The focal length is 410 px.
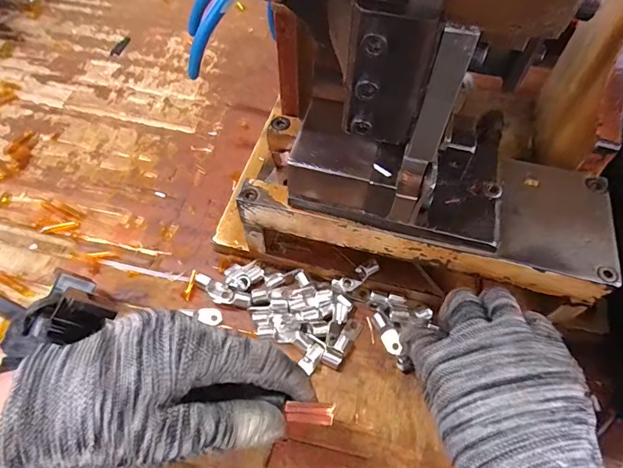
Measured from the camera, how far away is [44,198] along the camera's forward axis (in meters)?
0.377

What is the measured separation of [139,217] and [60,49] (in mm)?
276

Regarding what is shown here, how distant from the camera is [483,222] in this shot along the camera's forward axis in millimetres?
252

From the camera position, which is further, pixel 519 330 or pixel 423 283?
pixel 423 283

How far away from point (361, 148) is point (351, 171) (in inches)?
0.71

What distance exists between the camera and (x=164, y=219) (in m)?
0.366

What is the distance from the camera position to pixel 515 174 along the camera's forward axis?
11.17 inches

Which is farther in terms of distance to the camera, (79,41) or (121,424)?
(79,41)

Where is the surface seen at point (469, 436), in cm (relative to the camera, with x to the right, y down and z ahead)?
(7.8, 9.9, 20.3)

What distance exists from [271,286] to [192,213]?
0.105 m

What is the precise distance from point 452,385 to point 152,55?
1.557ft

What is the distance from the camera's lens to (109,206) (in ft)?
1.209

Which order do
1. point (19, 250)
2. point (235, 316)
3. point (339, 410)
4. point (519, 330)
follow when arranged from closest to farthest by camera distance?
point (519, 330) → point (339, 410) → point (235, 316) → point (19, 250)

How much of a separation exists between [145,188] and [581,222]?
1.149 feet

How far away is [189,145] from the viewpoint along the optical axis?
16.20 inches

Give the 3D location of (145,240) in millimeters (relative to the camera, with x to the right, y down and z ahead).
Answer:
(-143, 6, 354)

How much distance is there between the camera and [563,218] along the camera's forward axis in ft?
0.873

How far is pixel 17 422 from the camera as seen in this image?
161mm

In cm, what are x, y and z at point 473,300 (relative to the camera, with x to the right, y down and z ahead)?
(9.5, 3.9, 24.2)

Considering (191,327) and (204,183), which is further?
(204,183)

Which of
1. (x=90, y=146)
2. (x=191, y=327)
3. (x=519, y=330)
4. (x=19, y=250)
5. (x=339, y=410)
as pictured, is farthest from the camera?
(x=90, y=146)

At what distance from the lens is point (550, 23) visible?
0.137m

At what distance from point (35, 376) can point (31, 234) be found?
23.5 cm
